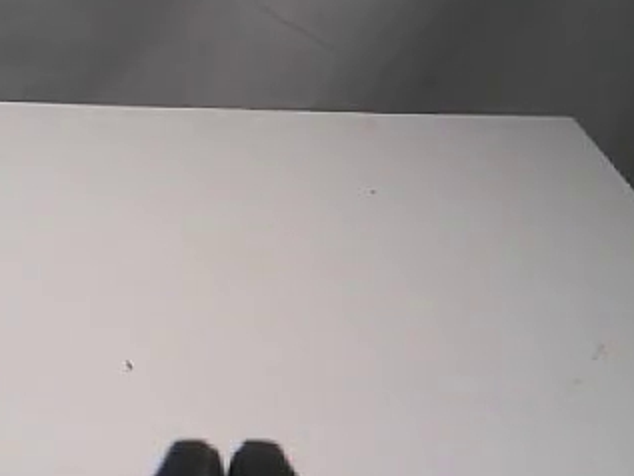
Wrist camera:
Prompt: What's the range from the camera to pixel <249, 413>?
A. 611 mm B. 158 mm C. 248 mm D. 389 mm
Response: D.

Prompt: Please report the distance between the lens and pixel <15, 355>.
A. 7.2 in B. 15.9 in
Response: B.

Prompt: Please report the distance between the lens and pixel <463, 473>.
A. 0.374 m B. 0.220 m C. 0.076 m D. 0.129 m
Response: A.

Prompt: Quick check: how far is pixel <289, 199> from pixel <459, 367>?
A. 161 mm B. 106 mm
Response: A.

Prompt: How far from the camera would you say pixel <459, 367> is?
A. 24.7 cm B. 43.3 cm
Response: B.

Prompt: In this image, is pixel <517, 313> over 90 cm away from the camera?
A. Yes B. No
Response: B.

